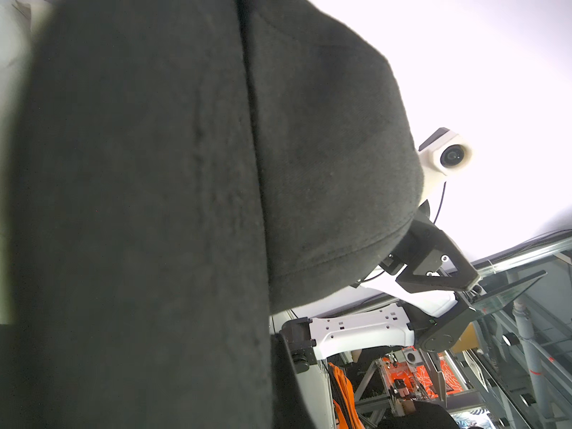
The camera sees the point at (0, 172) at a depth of 23.1 cm.
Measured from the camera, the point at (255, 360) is 6.1 cm away.
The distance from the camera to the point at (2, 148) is 24.1 cm.
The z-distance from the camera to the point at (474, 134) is 66.3 cm.
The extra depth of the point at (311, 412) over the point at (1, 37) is 46.5 cm.
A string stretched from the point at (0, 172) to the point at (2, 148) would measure 3.1 cm.
